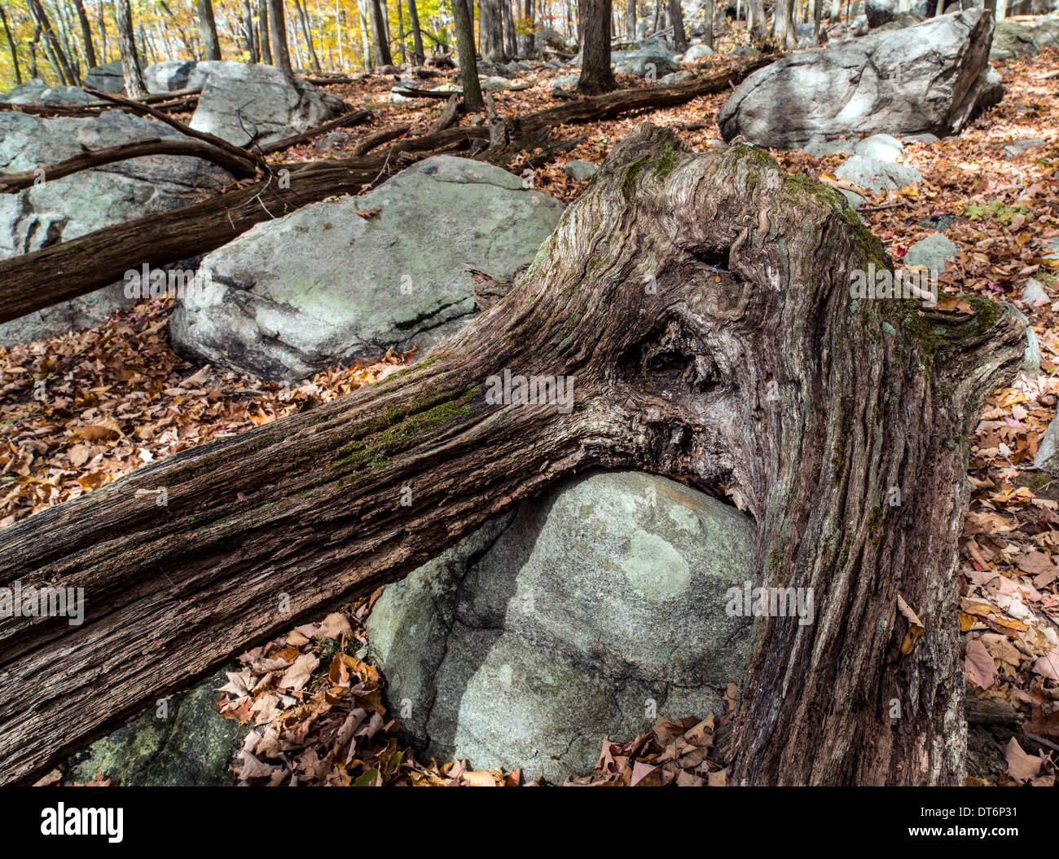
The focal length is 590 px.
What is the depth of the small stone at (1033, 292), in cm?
496.5
